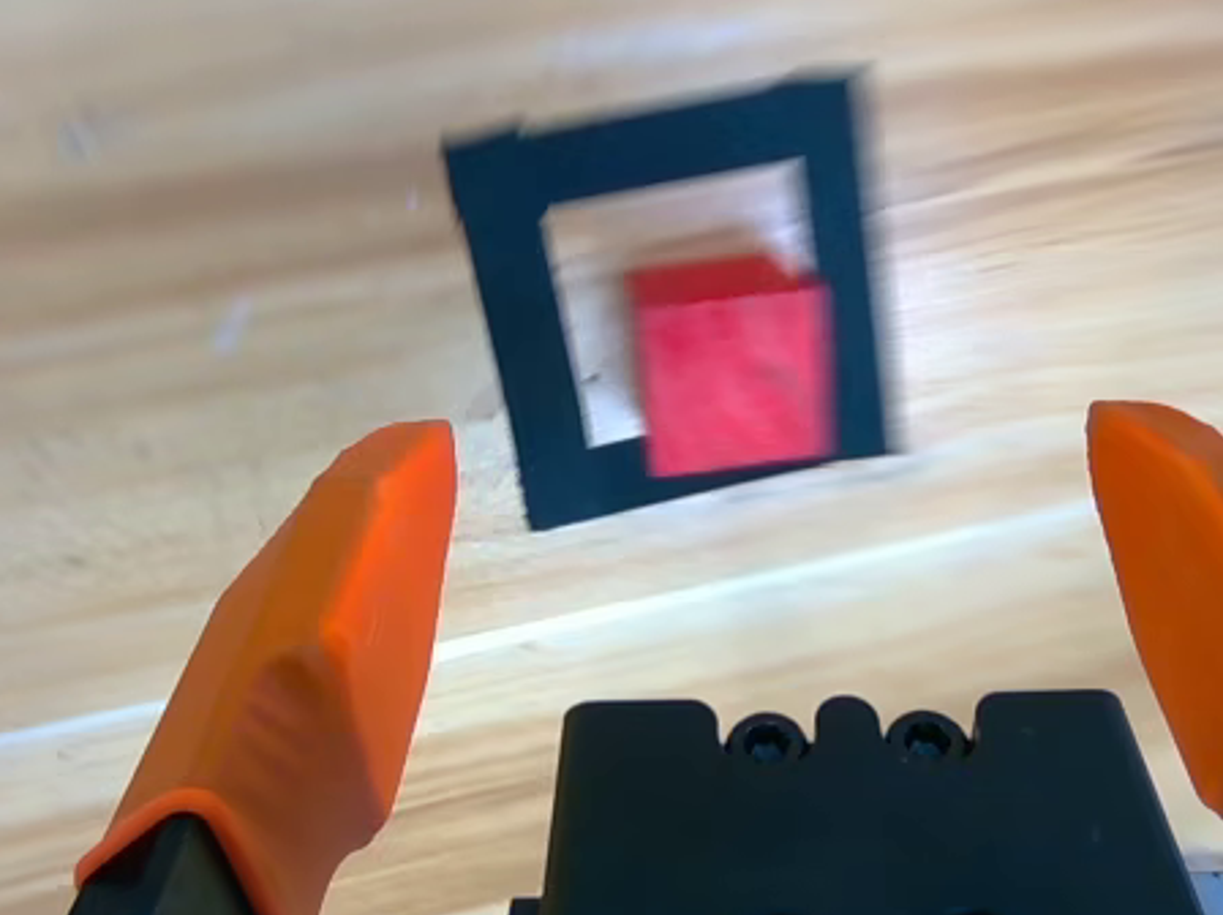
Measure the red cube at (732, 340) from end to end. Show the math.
Real size ≈ 4.9 cm
Opposite edges: (724, 261), (746, 464)
Size in pixels = √((746 − 724)² + (464 − 261)²) = 204 px
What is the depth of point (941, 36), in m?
0.259
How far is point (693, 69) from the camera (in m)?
0.253
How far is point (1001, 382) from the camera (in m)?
0.291
